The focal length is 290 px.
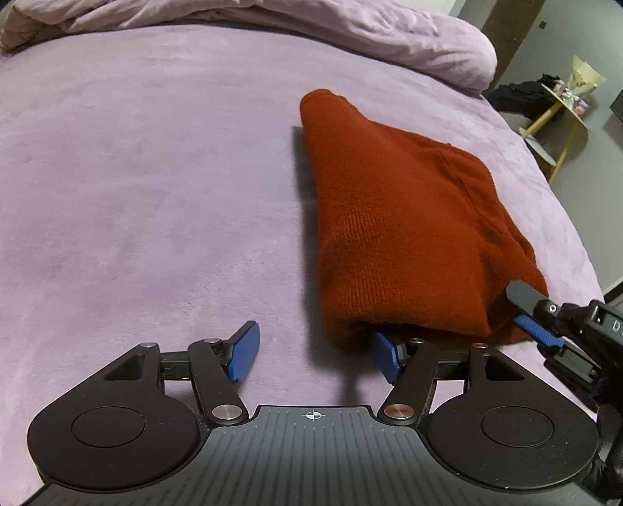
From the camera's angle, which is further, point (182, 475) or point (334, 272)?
point (334, 272)

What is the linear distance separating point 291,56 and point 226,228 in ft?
1.425

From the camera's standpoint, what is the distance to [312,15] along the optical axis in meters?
0.511

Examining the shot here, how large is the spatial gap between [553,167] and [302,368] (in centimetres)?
227.8

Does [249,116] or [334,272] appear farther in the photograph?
[249,116]

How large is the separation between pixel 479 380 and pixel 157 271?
0.591 ft

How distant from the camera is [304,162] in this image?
266 millimetres

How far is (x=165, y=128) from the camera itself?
0.835ft

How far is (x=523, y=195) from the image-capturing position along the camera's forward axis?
1.242 ft

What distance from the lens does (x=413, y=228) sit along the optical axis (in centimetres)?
14.3

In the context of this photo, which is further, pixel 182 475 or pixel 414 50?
pixel 414 50

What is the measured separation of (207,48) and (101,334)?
51.2cm

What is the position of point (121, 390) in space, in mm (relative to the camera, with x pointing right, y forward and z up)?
(-52, 61, -36)

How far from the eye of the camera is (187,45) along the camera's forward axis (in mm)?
406

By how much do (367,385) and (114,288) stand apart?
0.170 meters

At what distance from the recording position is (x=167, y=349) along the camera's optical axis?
14.1 cm

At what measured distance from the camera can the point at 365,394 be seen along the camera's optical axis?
0.516ft

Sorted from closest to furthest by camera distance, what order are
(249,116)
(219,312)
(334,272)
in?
1. (334,272)
2. (219,312)
3. (249,116)

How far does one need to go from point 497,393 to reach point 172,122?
1.103 ft

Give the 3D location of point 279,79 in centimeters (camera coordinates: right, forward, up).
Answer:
(-4.7, 36.9, 26.2)

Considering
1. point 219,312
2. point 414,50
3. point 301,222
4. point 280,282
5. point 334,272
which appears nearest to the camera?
point 334,272

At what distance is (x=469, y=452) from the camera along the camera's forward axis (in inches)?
1.73

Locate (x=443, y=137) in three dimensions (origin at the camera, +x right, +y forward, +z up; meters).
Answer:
(0.208, 0.398, 0.190)
